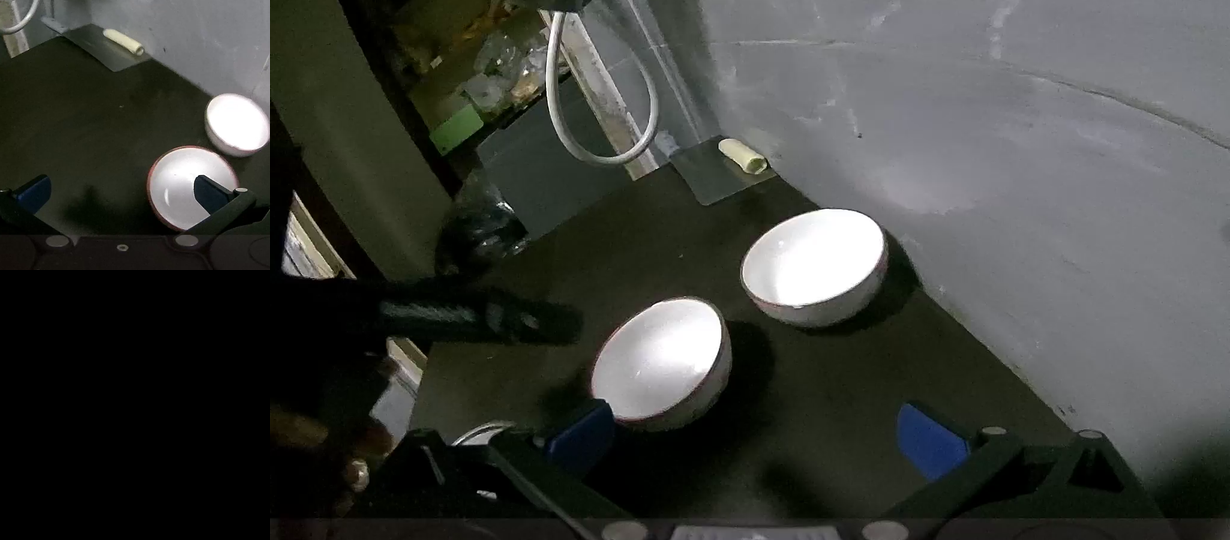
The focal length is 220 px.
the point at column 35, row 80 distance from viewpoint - 33 cm.
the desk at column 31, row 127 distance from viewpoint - 27 cm.
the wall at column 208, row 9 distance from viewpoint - 24 cm.
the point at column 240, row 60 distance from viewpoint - 25 cm.
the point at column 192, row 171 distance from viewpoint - 21 cm.
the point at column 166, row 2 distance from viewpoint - 28 cm.
